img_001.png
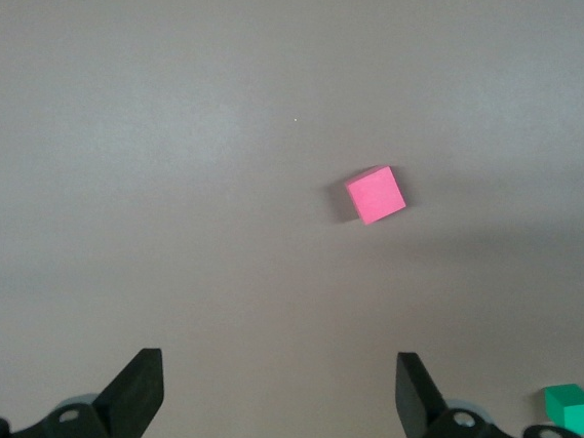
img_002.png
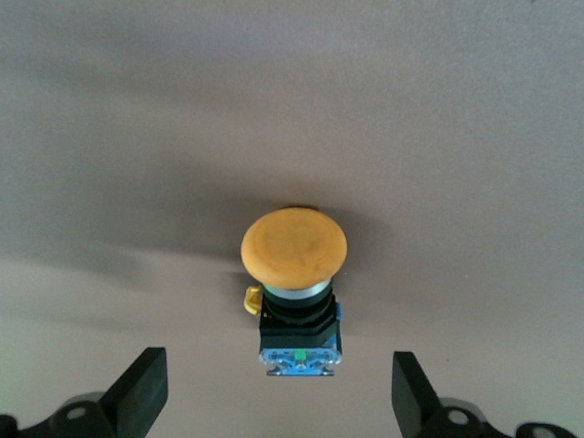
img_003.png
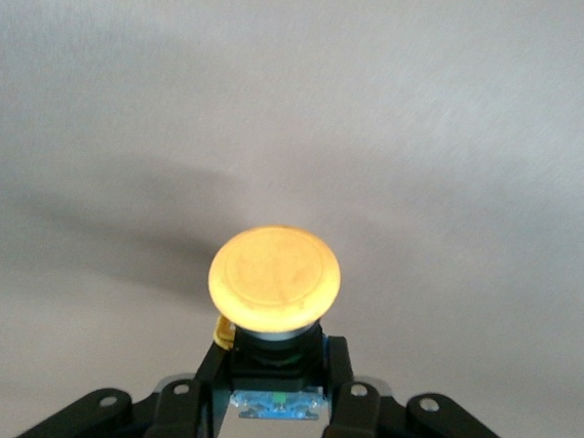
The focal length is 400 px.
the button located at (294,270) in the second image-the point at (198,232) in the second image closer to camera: the button located at (294,270) in the second image
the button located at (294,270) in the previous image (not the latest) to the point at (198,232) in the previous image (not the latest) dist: 5.4 centimeters
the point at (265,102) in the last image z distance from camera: 20.1 centimeters
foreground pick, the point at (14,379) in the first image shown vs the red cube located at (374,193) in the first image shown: the red cube located at (374,193) in the first image shown
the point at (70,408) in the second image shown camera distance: 10.6 centimeters
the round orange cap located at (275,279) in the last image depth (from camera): 11.0 centimeters
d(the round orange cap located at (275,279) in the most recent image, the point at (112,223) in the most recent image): 14.1 centimeters
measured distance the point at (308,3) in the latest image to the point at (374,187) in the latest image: 9.7 centimeters
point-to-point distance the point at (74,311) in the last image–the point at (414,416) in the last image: 20.2 centimeters
